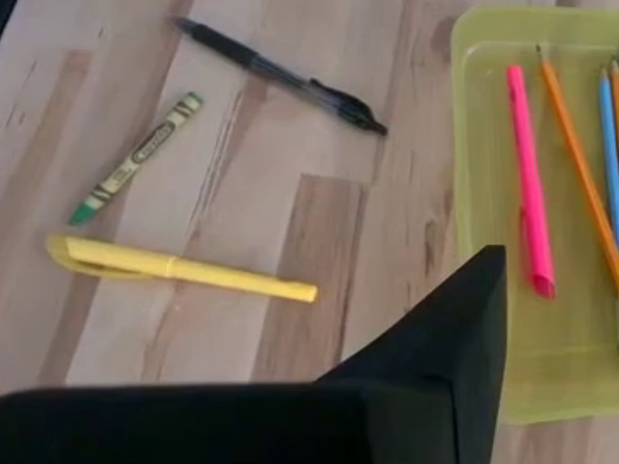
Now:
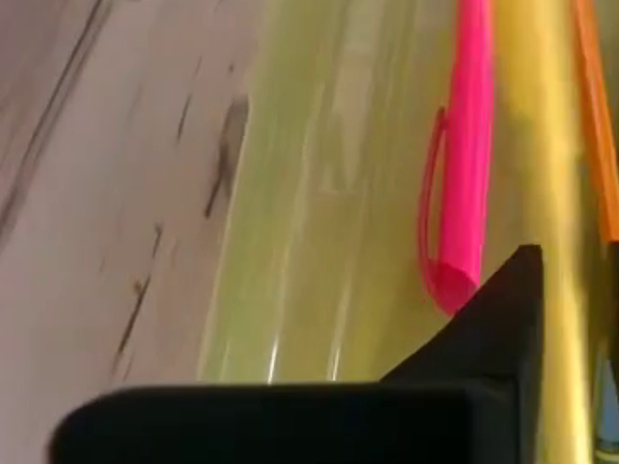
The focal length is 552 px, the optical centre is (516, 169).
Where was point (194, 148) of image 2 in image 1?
[415, 246]
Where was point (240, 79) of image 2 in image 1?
[427, 210]
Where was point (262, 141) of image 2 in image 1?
[442, 237]
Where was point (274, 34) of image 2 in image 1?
[436, 187]
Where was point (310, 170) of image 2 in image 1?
[466, 246]
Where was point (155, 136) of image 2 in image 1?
[398, 244]
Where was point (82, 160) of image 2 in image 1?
[371, 260]
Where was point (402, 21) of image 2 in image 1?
[491, 167]
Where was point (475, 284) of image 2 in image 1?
[551, 281]
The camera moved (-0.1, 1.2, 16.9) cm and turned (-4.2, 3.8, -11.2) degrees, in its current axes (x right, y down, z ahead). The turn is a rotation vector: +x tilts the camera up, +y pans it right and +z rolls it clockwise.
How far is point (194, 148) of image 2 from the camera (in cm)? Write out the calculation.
Same point in image 1: (415, 246)
Lens distortion: small
Corrected for the turn = (415, 246) rotated by (4.2, -3.8, 11.2) degrees = (368, 181)
Parallax in x = 368 - 194 = 174 px
Pixels from centre = 368 - 516 = -148 px
Depth = (focal length · move right - pixels from centre · move ahead) / parallax = (552 · (-0.1) - (-148) · 16.9) / 174 = (-55.2 - (-2501.2)) / 174 = 2446 / 174 = 14.1 cm
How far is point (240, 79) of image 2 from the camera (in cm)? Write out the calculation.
Same point in image 1: (427, 210)
Lens distortion: small
Corrected for the turn = (427, 210) rotated by (4.2, -3.8, 11.2) degrees = (387, 148)
Parallax in x = 387 - 240 = 147 px
Pixels from centre = 387 - 516 = -129 px
Depth = (focal length · move right - pixels from centre · move ahead) / parallax = (552 · (-0.1) - (-129) · 16.9) / 147 = (-55.2 - (-2180.1)) / 147 = 2124.9 / 147 = 14.5 cm
